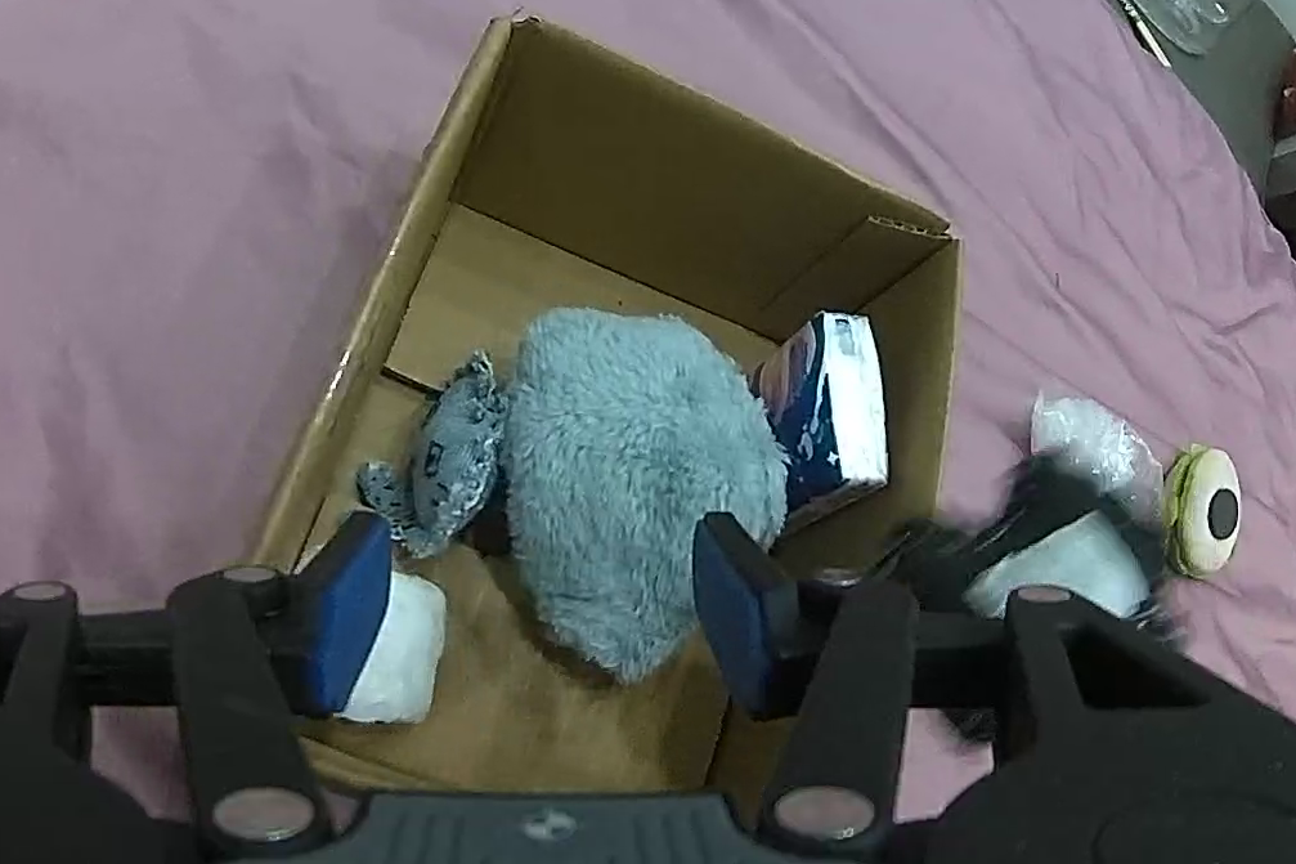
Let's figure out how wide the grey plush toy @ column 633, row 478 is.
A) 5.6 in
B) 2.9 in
B)
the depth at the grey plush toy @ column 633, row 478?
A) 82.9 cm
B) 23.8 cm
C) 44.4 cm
B)
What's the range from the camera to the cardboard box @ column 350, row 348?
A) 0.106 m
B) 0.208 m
B)
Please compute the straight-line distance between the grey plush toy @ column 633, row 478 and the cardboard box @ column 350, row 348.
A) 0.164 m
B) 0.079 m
B)
